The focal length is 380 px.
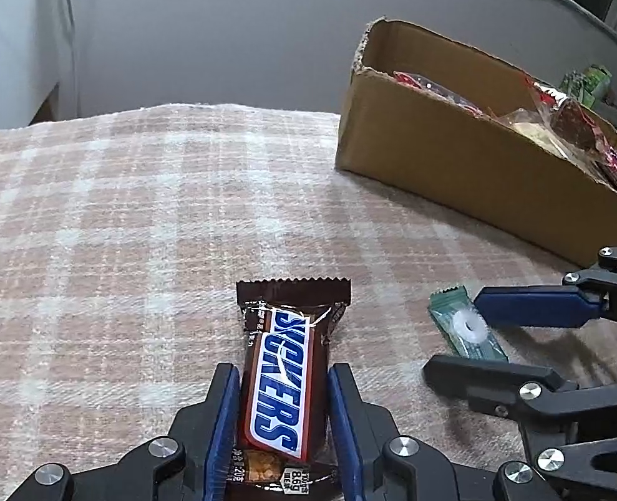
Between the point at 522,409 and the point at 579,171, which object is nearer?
the point at 522,409

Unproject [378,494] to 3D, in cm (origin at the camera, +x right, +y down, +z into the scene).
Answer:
(1.6, 5.1, 6.8)

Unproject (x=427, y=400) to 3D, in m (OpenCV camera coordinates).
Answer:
(0.047, 0.057, 0.135)

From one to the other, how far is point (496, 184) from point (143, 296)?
18.4 cm

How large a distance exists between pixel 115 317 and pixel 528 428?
148 mm

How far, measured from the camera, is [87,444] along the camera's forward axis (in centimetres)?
9.9

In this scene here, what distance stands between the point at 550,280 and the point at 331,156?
153 mm

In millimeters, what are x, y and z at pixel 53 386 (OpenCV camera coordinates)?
(-91, 48, 109)

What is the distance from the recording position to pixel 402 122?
18.4 centimetres

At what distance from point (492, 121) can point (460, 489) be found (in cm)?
16.2

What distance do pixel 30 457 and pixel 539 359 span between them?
0.218 m

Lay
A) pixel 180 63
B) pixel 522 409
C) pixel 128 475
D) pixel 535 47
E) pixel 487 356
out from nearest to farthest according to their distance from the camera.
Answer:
pixel 128 475
pixel 522 409
pixel 487 356
pixel 180 63
pixel 535 47

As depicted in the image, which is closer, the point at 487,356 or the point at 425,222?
the point at 487,356

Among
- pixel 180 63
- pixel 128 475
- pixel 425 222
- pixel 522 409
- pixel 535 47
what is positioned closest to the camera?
pixel 128 475

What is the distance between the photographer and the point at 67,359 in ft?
0.386

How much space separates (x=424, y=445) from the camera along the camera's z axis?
0.253ft

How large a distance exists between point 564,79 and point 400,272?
3.113 ft

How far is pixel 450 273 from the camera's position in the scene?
0.600 ft

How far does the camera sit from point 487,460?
0.393 ft

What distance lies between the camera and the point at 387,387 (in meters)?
0.137

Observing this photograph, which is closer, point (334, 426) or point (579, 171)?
point (334, 426)

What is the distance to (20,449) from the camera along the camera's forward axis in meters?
0.090

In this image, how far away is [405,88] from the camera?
0.560ft
